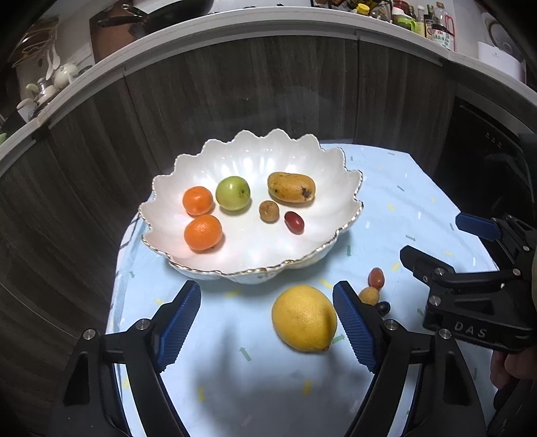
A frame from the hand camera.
A laser rangefinder at the camera fires one pulse that strikes both the big yellow lemon located at (304,320) and the green apple located at (232,190). Does the reflection off the big yellow lemon located at (304,320) come back later?

No

If a portrait-mode effect kept the foreground crisp and blurred the background, which of the big yellow lemon located at (304,320) or the green apple located at (232,190) would end up blurrier?

The green apple

